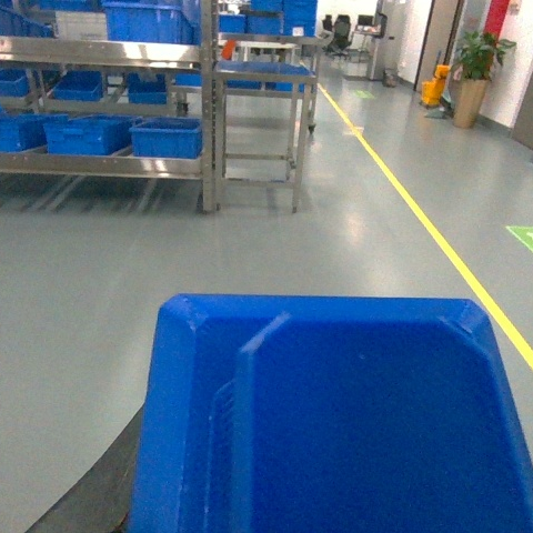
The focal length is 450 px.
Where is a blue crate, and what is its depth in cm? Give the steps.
Pixel: (172, 139)
Edges: (132, 138), (201, 138)
Apparent size = 201 - 132 = 69 px
Real size ≈ 36.5 cm
Distance from the camera = focal length · real size / apparent size = 450 · 36.5 / 69 = 238.0 cm
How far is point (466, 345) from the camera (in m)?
0.06
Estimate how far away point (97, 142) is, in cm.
241.2
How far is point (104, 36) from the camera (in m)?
2.70
